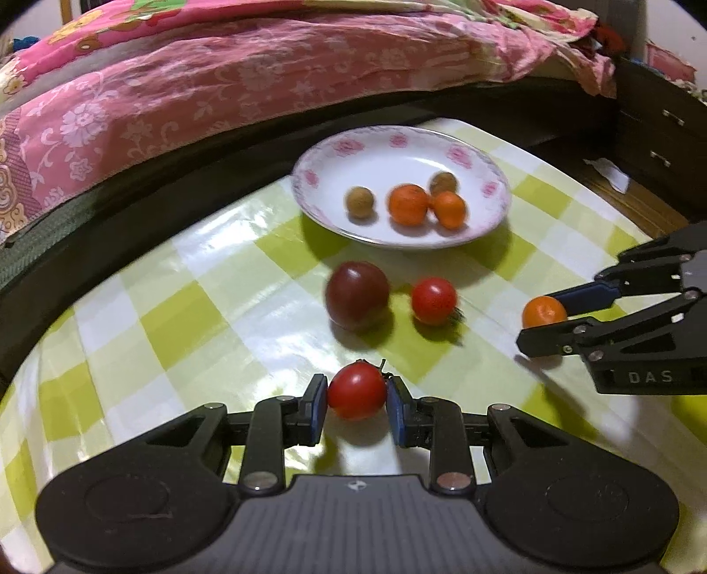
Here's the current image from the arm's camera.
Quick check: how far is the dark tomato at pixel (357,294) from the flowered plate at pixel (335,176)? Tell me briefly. Estimated: 155 mm.
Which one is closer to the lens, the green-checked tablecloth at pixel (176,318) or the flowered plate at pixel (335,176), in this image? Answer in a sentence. The green-checked tablecloth is closer.
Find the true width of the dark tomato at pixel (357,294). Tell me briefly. About 39 mm across.
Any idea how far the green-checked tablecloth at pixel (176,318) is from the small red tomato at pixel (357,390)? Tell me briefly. Straight line: 151 mm.
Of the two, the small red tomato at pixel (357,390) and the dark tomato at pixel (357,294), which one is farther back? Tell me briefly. The dark tomato.
